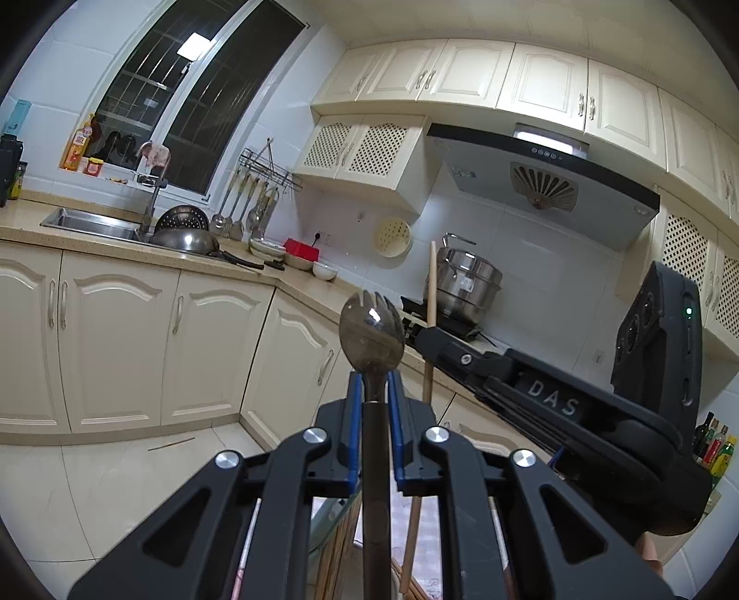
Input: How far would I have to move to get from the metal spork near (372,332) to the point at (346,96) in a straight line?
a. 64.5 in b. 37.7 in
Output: a
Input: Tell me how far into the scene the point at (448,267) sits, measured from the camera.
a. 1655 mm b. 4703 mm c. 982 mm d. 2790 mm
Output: c
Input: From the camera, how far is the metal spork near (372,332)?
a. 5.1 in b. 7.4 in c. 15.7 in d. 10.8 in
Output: a
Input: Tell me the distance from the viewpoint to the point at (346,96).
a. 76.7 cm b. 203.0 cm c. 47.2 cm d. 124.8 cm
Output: d
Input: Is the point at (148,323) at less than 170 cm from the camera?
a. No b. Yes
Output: b
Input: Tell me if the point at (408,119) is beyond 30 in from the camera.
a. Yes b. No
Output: a
